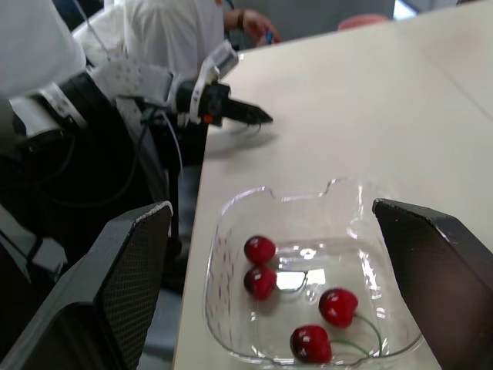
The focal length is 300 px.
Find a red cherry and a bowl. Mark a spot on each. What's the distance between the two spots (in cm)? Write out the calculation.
Red cherry: at (310, 343), depth ~ 23.1 cm
Bowl: at (326, 234), depth ~ 32.0 cm
Offset in the image plane ~ 7.8 cm
Depth offset = 32.0 - 23.1 = 8.9 cm
Distance = sqrt(offset in the image plane**2 + depth offset**2) = sqrt(7.8**2 + 8.9**2) = 11.8 cm
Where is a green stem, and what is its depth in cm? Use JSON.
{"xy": [357, 315], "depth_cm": 26.1}
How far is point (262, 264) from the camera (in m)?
0.30
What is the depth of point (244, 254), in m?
0.31
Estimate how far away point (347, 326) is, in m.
0.24
